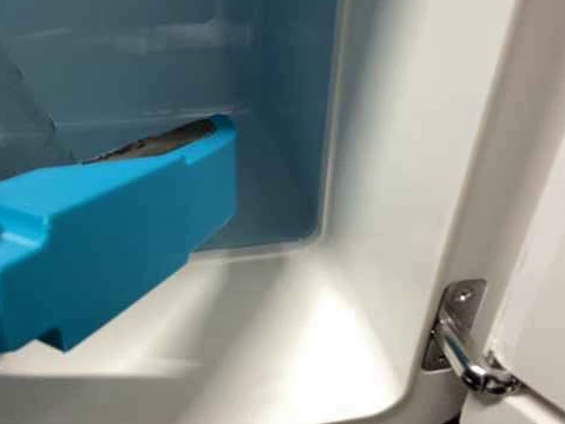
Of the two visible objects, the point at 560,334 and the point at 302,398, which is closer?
the point at 560,334

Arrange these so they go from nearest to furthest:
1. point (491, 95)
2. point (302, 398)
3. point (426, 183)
point (491, 95) → point (426, 183) → point (302, 398)

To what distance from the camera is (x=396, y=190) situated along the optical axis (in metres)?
0.144

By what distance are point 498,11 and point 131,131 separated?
23.9 centimetres

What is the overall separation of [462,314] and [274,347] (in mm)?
67

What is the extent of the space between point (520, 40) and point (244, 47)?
0.218 metres

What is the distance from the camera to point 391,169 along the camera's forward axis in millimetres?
146

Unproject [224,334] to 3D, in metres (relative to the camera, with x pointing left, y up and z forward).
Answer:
(0.021, -0.043, 0.182)

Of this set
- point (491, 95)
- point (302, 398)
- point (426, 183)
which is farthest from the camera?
point (302, 398)

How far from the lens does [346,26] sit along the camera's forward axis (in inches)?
6.31

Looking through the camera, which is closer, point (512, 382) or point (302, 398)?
point (512, 382)

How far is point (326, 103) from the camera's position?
18.5cm

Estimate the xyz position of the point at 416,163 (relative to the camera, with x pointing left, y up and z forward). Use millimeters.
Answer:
(-34, 12, 132)

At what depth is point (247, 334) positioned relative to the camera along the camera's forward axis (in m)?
0.182

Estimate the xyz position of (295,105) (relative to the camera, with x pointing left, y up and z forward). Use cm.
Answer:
(-0.6, 4.7, 22.6)

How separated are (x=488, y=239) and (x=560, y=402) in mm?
39

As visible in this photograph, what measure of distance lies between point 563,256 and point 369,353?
0.250 feet

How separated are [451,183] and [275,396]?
0.287ft

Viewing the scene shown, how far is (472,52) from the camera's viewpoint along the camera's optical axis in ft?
0.347

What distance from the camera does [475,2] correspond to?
103 mm

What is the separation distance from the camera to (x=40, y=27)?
26.8cm

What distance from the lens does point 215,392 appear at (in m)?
0.163

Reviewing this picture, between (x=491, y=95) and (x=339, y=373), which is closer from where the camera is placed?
(x=491, y=95)
